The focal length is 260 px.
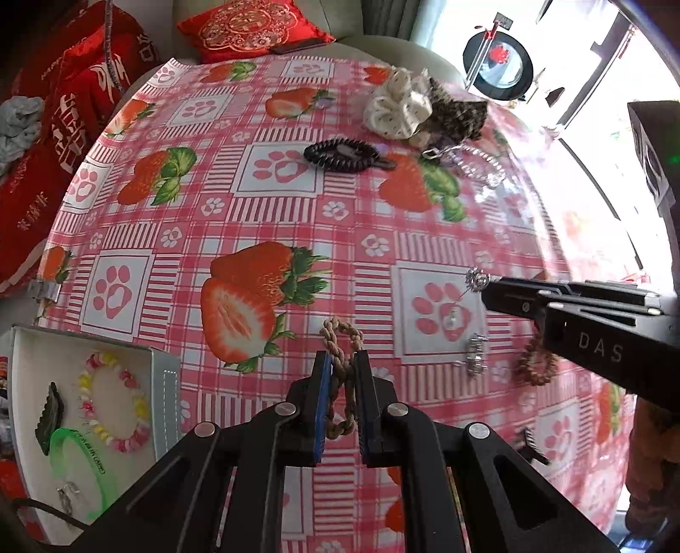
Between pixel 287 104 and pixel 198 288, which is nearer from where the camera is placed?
pixel 198 288

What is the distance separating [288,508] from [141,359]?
0.432ft

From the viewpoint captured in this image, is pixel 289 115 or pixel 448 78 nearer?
pixel 289 115

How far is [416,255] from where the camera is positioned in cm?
19.1

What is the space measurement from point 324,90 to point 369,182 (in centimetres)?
18.0

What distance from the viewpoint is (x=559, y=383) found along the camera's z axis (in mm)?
168

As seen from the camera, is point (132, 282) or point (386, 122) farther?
point (386, 122)

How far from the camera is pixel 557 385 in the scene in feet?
0.549

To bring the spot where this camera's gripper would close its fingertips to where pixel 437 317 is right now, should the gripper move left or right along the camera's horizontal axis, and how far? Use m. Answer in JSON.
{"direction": "right", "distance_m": 0.067}

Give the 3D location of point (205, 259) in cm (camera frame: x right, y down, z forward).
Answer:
(-9.8, -2.2, 16.8)

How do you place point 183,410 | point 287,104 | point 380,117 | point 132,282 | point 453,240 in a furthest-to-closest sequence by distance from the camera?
point 287,104 → point 380,117 → point 453,240 → point 132,282 → point 183,410

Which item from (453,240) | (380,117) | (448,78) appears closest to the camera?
(453,240)

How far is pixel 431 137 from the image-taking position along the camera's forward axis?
0.797 ft

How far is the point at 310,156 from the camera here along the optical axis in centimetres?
20.4

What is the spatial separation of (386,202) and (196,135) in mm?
217

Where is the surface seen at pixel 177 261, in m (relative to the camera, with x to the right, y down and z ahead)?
(-0.121, -0.021, 0.164)

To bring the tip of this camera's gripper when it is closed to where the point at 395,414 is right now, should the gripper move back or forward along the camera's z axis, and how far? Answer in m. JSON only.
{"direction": "back", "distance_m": 0.059}

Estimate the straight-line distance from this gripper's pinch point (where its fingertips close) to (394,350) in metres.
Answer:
0.047

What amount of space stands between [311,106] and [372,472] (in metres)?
0.349

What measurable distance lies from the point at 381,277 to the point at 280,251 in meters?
0.072

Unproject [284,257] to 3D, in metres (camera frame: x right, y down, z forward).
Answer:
(-0.040, -0.023, 0.176)

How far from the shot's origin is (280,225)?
0.184 metres

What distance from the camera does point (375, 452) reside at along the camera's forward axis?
63mm

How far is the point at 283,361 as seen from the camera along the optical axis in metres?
0.152

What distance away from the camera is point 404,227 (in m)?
0.199

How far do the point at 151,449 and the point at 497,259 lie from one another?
0.305 metres

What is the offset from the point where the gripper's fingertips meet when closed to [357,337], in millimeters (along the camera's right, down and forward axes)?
(8, -9, 12)
